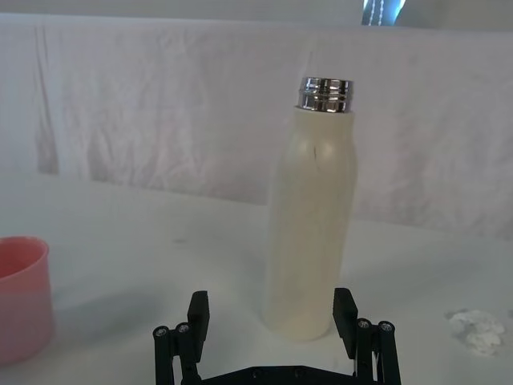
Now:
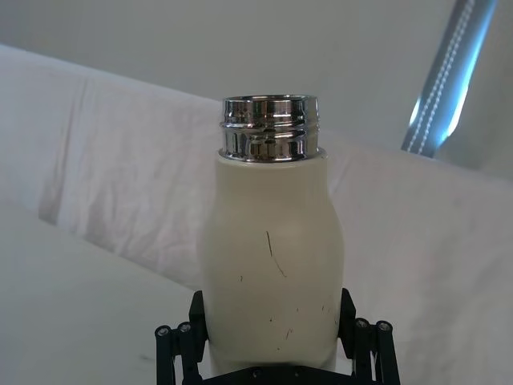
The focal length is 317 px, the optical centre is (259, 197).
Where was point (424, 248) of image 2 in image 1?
[391, 111]
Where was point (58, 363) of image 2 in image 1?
[113, 255]
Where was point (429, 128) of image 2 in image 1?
[383, 5]
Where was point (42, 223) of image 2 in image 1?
[48, 176]
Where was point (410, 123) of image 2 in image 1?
[365, 6]
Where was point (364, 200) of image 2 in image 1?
[333, 81]
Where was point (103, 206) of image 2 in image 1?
[99, 149]
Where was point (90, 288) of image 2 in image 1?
[114, 210]
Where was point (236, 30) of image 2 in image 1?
out of view
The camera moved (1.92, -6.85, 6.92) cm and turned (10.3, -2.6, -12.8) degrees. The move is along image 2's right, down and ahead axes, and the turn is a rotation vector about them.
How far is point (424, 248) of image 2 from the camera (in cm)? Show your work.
Match in image 1: (391, 111)
Lens distortion: small
Without the rotation = (391, 111) rotated by (-10.3, 2.6, 12.8) degrees = (414, 201)
Parallax in y = 201 - 248 = -47 px
Pixels from centre = 201 - 197 = 4 px
Depth = (focal length * move down - pixels from centre * move ahead) / parallax = (317 * (-6.85) - 4 * 6.92) / (-47) = (-2171.45 - 27.68) / (-47) = -2199.13 / (-47) = 46.8 cm
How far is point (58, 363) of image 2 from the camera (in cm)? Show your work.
Match in image 1: (113, 255)
Lens distortion: small
Without the rotation = (113, 255) rotated by (-10.3, 2.6, 12.8) degrees = (109, 280)
Parallax in y = 280 - 363 = -83 px
Pixels from centre = 280 - 197 = 83 px
Depth = (focal length * move down - pixels from centre * move ahead) / parallax = (317 * (-6.85) - 83 * 6.92) / (-83) = (-2171.45 - 574.36) / (-83) = -2745.81 / (-83) = 33.1 cm
